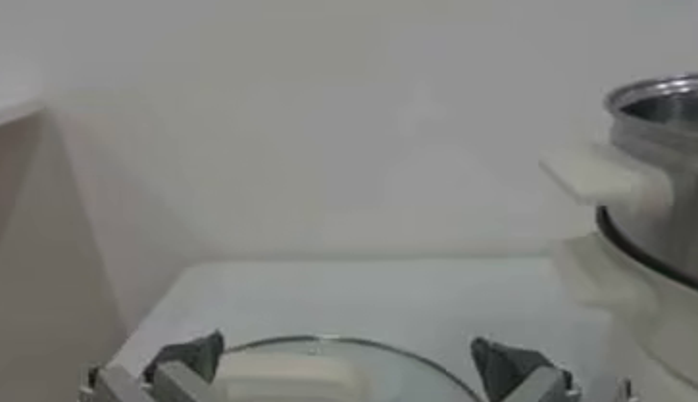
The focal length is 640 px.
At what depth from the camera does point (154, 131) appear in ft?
2.370

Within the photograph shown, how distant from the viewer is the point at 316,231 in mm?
726

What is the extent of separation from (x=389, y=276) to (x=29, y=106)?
448 millimetres

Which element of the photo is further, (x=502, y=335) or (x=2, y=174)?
(x=2, y=174)

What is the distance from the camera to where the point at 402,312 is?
23.24 inches

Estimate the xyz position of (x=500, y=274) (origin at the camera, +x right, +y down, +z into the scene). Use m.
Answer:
(0.154, 0.074, 0.652)

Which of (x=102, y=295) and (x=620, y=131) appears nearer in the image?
(x=620, y=131)

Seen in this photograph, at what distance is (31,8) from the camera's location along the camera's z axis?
70.4cm

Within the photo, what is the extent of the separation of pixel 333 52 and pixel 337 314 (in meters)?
0.276

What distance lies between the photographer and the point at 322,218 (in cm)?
72.2

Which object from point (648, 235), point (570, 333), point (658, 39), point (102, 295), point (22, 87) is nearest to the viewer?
point (648, 235)

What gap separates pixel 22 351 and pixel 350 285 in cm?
48.6

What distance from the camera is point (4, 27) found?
71.4 centimetres

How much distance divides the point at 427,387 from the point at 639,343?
17.6cm

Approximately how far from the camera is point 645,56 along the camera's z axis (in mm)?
644

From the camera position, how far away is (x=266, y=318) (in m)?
0.600

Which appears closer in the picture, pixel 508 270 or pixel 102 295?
pixel 508 270

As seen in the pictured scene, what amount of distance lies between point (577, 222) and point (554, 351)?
8.29 inches

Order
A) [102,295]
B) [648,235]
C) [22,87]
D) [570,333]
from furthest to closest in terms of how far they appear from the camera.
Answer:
[102,295] > [22,87] > [570,333] > [648,235]

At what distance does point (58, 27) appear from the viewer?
70.6 centimetres

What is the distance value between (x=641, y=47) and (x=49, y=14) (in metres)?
0.637

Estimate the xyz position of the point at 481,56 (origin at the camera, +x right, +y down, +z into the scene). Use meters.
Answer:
(0.136, -0.148, 0.661)

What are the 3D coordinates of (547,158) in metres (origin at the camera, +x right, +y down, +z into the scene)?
(0.112, -0.024, 0.366)
